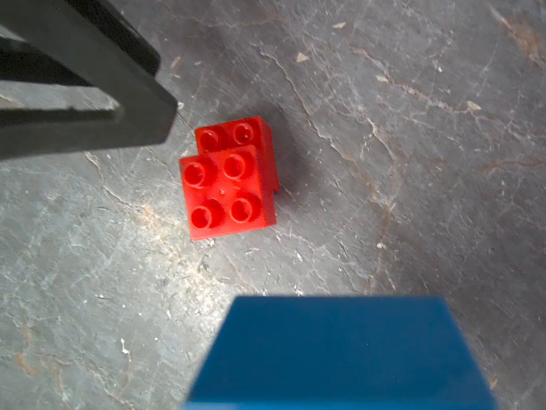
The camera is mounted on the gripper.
Question: How far does the camera sit from the point at (400, 159)?
[A] 16 cm
[B] 10 cm
Answer: [A]

Question: For this image, determine the depth of the point at (453, 261).
[A] 24 cm
[B] 15 cm
Answer: [B]

Question: Quick one: depth of the point at (396, 124)?
[A] 16 cm
[B] 6 cm
[C] 4 cm
[D] 10 cm
Answer: [A]

